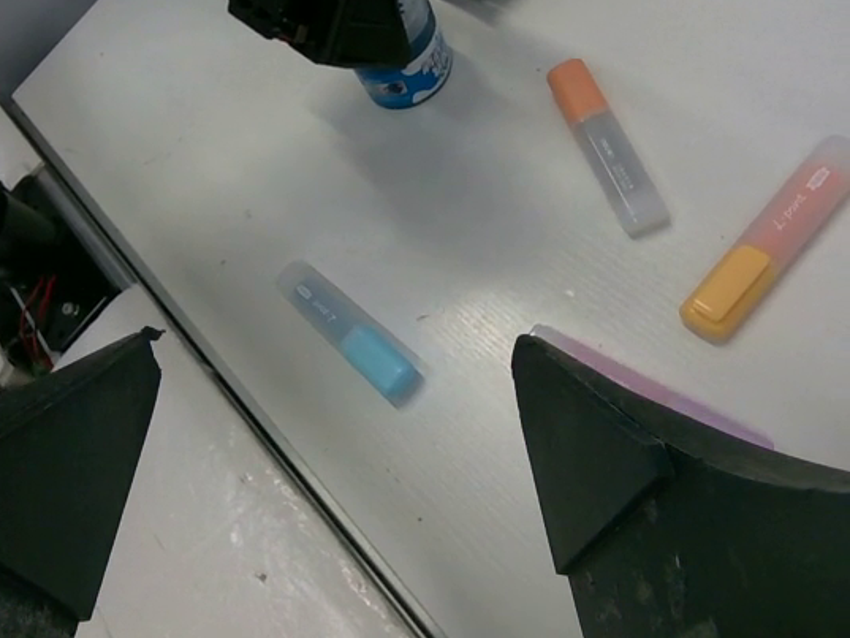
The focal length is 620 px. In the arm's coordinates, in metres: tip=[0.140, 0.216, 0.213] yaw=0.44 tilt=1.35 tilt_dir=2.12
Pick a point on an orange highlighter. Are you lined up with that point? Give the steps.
Orange highlighter: pixel (815, 190)
Where the gripper would land if lowered straight down: (518, 467)
Offset right in the image ≈ 0.157 m
Offset up in the image ≈ 0.116 m
Image right, in the arm's axes = (cos(yaw), sin(yaw)) = (cos(0.44), sin(0.44)) = (0.905, 0.426)
Image up, in the arm's axes = (-sin(yaw), cos(yaw)) = (-0.426, 0.905)
Move = offset right * image right + offset up * image up = 0.157 * (0.905, 0.426) + 0.116 * (-0.426, 0.905) = (0.093, 0.172) m
New position = tip + move = (0.140, 0.216) + (0.093, 0.172) = (0.233, 0.388) m
Length of the move = sqrt(0.093^2 + 0.172^2) = 0.196 m
Lined up (within 0.02 m)? 0.196 >= 0.02, so no
